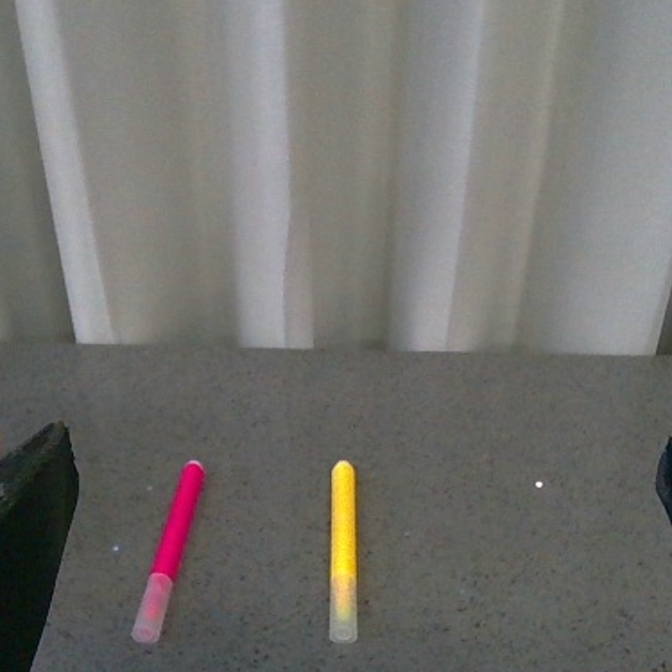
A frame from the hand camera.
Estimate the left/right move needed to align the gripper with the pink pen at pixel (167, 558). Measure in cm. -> Left 8.8 cm.
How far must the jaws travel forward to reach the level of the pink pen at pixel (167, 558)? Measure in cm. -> 21.7 cm.
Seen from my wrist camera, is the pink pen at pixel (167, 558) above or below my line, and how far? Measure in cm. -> Down 28.9 cm.
